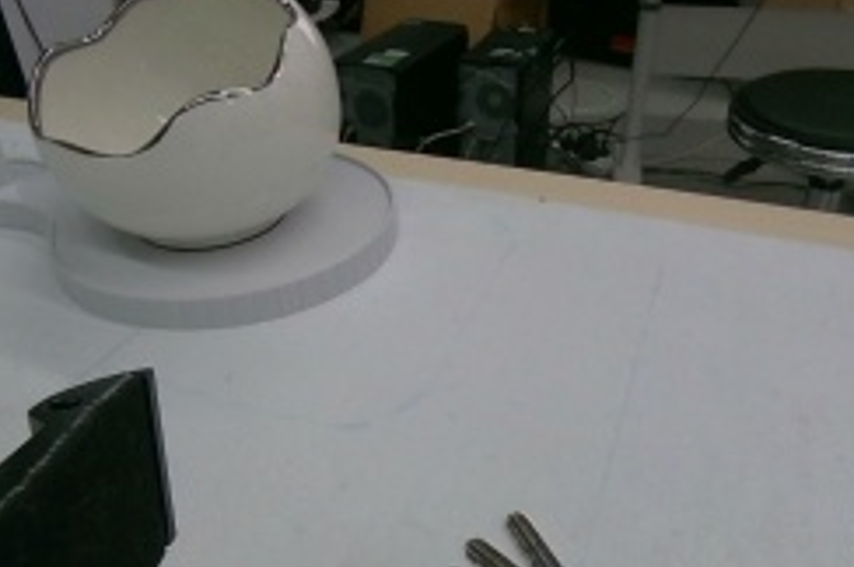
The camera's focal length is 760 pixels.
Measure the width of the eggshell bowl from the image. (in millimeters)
120

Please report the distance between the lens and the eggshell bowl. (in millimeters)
302

